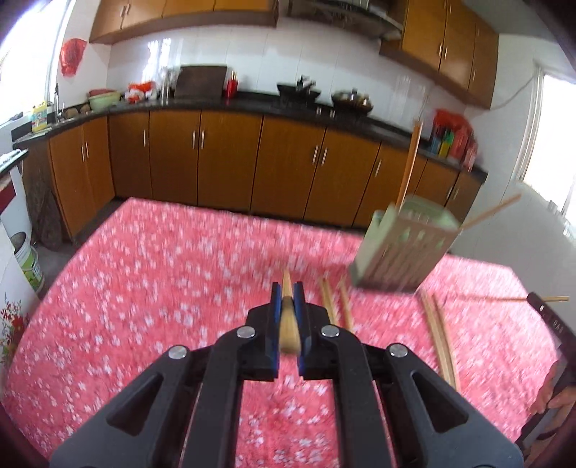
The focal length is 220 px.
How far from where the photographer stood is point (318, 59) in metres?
1.374

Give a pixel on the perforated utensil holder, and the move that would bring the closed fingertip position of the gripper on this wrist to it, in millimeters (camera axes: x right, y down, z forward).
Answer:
(405, 248), offset (166, -16, 147)

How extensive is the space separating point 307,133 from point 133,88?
62.96 inches

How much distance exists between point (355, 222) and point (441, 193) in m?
0.803

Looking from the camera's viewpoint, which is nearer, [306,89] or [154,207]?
[154,207]

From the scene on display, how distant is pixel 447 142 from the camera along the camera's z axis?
5.066ft

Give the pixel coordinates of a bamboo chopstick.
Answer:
(288,324)

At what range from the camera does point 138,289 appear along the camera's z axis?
0.239 meters

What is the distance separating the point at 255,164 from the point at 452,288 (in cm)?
125.0

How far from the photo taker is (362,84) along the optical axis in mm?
1492

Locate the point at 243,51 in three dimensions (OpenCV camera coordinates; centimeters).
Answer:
(-35.6, -148.5, 130.8)

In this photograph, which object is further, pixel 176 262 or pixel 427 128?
pixel 427 128

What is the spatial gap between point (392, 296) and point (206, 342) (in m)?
0.289

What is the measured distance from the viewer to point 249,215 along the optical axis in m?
1.572

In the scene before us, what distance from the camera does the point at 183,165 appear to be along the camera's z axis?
1.305 m

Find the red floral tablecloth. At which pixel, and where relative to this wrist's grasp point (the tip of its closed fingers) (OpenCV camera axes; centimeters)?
(151, 305), offset (-16.9, 5.3, 9.8)

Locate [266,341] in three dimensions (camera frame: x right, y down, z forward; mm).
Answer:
(-7, 39, 74)

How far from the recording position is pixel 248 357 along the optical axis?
0.068 meters

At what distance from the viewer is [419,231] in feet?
0.839
